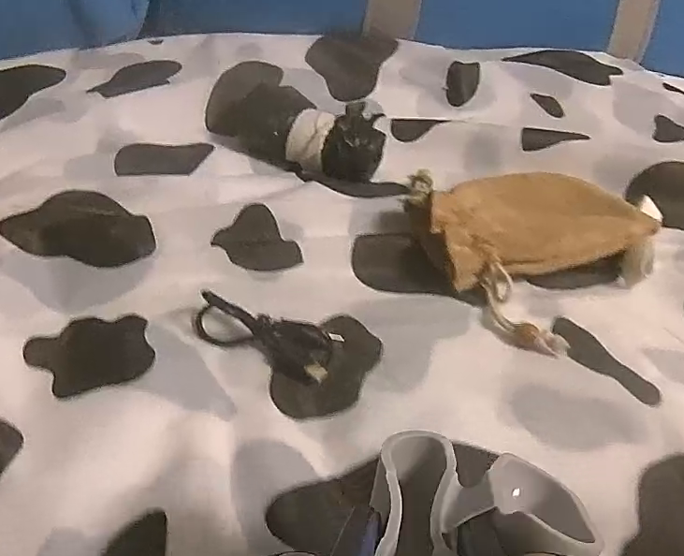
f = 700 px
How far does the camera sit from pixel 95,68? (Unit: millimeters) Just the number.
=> 495
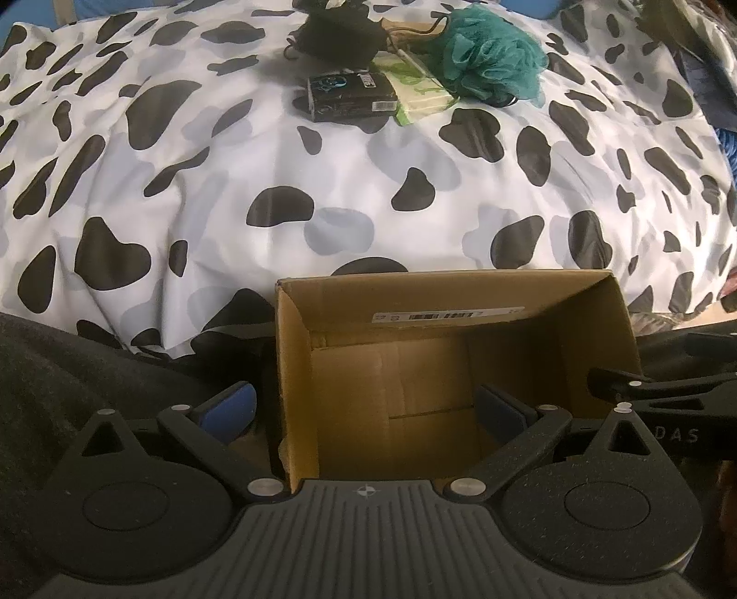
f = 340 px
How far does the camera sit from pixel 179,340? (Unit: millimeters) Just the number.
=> 237
